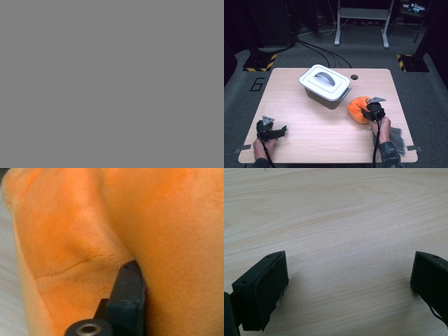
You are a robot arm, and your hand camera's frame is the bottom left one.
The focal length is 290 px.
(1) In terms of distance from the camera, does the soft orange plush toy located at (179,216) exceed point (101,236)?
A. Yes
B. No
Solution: B.
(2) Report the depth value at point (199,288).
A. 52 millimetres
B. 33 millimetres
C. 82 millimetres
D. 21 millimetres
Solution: C.
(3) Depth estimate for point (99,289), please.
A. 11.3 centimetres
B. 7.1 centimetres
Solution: A.
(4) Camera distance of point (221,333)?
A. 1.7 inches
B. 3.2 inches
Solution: B.
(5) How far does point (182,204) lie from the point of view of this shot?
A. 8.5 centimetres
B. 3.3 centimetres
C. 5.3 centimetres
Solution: A.
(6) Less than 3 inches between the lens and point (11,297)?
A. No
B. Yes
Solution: A.
